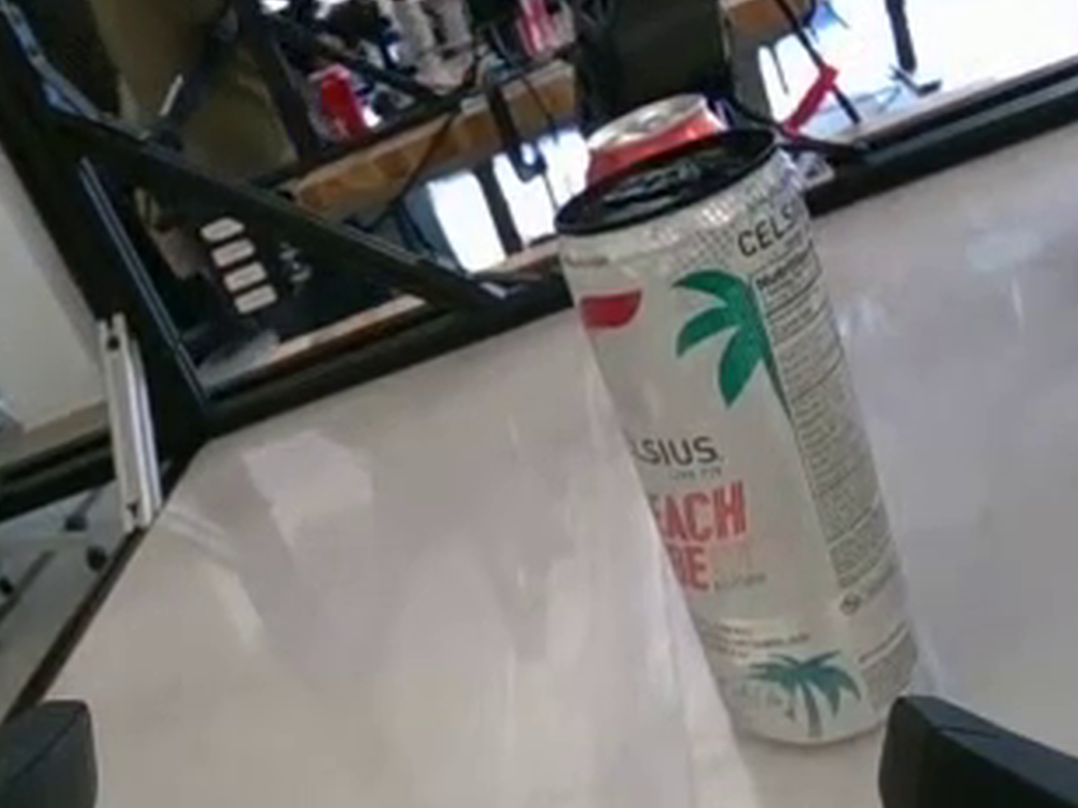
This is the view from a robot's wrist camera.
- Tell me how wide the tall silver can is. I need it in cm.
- About 5.4 centimetres.
